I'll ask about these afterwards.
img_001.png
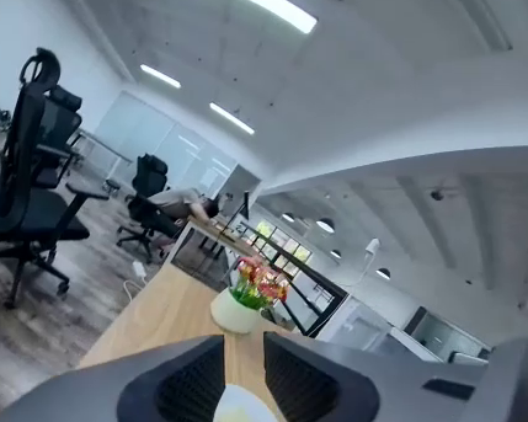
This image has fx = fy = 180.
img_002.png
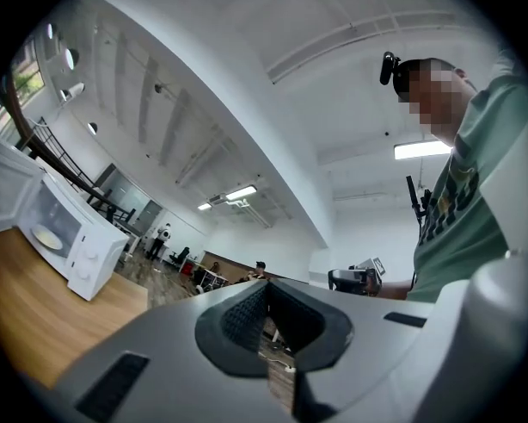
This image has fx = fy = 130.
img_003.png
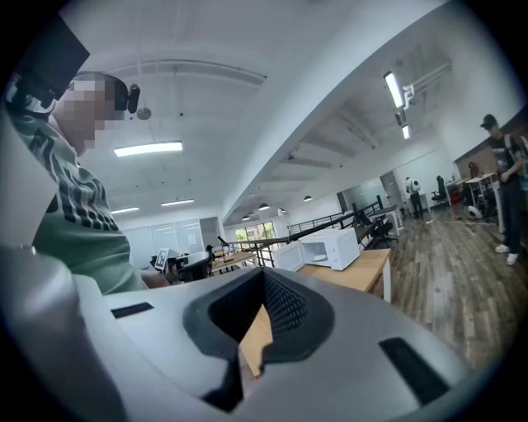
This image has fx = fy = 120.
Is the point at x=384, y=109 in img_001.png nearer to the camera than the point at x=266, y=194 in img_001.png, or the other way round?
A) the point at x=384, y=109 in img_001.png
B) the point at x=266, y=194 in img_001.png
A
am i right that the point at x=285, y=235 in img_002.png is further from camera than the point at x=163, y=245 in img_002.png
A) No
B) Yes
A
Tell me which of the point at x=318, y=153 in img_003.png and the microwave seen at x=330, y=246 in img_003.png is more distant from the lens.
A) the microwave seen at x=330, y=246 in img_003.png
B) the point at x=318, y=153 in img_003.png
B
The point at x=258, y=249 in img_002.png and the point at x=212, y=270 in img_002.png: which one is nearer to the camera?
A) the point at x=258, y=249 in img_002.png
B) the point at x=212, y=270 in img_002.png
A
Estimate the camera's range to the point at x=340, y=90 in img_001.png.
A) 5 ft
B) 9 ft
B
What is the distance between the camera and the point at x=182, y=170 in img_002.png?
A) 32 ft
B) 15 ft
B
